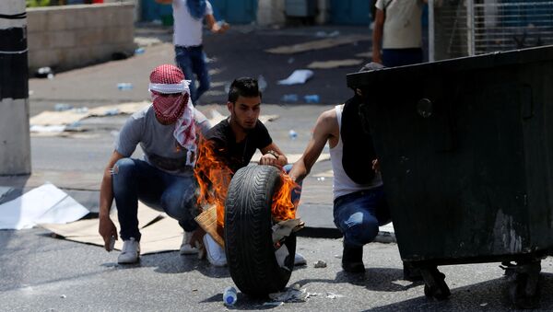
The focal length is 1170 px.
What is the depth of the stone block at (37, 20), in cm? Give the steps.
Edge pixels: (36, 8), (36, 31)
Actual size ≈ 31.1 cm
Size in pixels = 31 − 8 = 23 px
Distance from the camera = focal length × actual size / size in pixels = 1170 × 31.1 / 23 = 1582.0 cm
